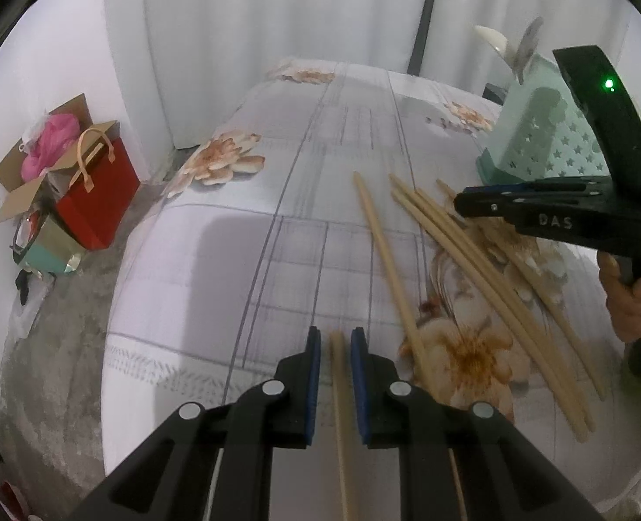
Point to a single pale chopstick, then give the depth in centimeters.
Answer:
(340,417), 10.2 centimeters

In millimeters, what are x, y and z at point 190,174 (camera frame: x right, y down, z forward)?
(-105, -70, 193)

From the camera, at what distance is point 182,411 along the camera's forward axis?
60 millimetres

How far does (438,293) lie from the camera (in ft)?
0.467

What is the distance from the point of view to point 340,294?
13.8 cm

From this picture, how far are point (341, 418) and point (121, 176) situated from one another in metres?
1.050

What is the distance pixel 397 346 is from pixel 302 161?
6.07 inches

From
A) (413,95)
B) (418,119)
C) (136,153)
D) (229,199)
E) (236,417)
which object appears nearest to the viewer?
(236,417)

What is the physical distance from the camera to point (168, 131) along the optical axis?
90.4 centimetres

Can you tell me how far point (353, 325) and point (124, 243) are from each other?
893 millimetres

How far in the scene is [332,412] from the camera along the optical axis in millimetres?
103

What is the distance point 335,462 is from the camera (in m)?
0.090

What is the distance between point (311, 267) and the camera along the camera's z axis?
0.481 ft

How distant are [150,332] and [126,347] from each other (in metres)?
0.018

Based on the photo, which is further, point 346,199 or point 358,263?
point 346,199

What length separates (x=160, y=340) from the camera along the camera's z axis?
0.373ft

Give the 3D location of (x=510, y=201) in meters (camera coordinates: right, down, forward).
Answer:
(0.109, -0.036, 0.125)
